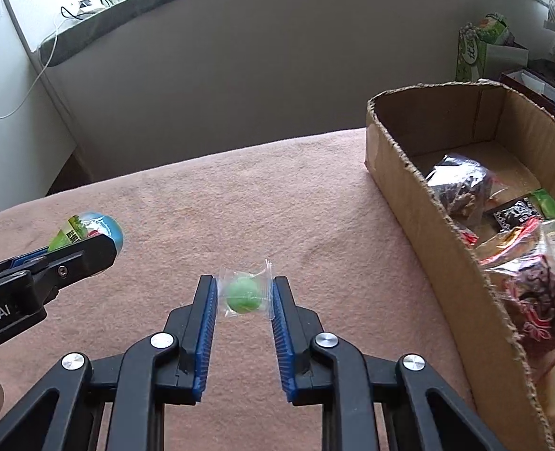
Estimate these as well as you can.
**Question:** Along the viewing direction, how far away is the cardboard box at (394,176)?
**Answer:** 6.5 in

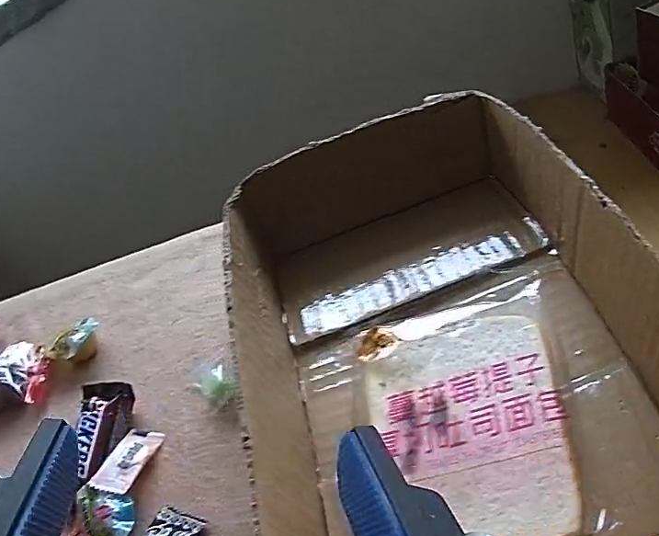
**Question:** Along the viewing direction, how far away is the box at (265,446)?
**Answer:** 8.0 in

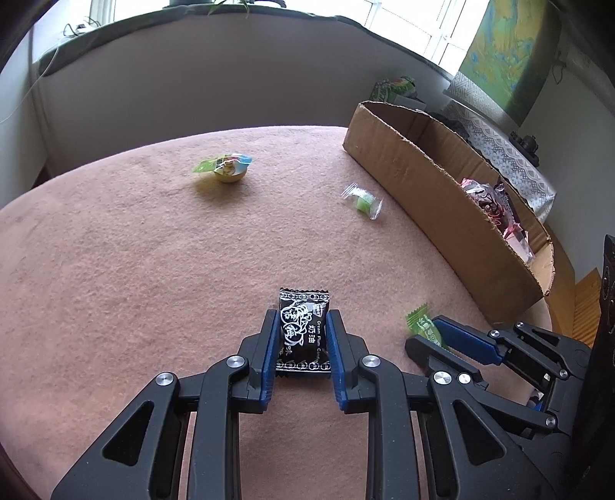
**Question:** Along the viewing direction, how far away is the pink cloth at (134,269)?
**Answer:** 4.9 in

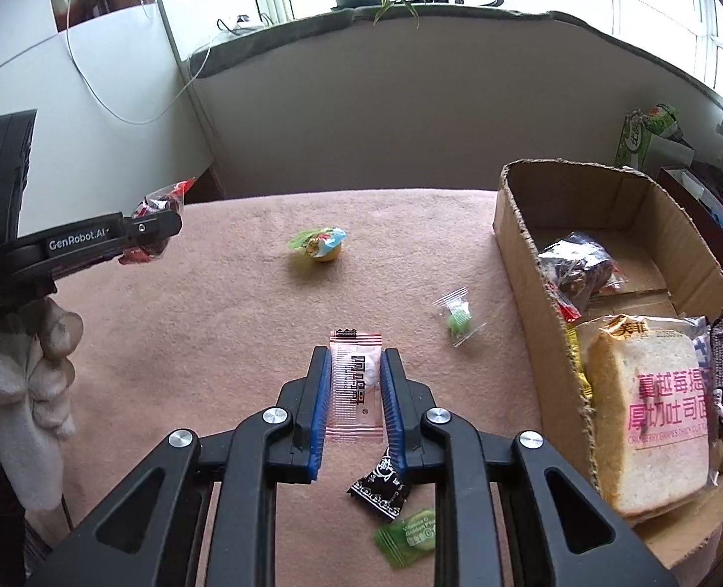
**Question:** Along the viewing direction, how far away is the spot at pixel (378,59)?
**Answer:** 19.8 in

